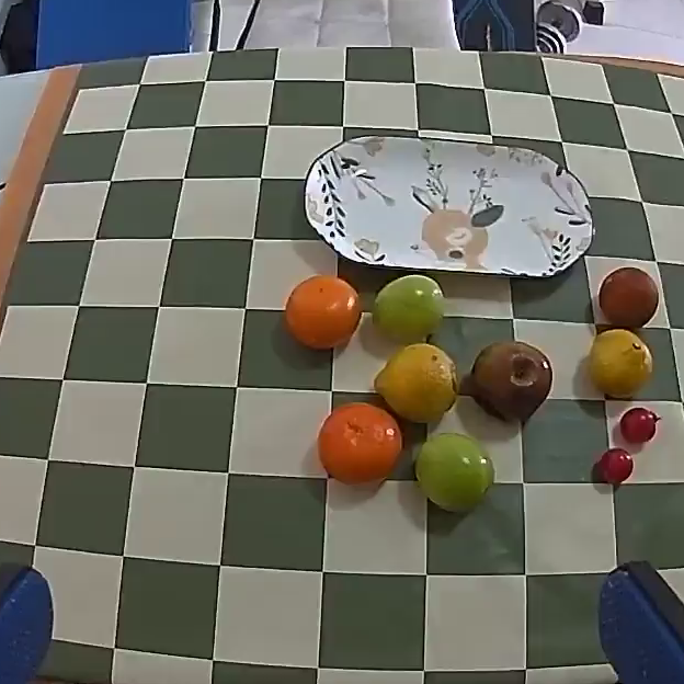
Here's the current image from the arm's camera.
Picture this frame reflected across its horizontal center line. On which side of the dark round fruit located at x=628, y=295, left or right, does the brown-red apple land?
left

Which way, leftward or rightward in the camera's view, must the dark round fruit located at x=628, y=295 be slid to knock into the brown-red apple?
leftward

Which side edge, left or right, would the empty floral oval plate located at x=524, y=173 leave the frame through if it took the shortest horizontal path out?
right

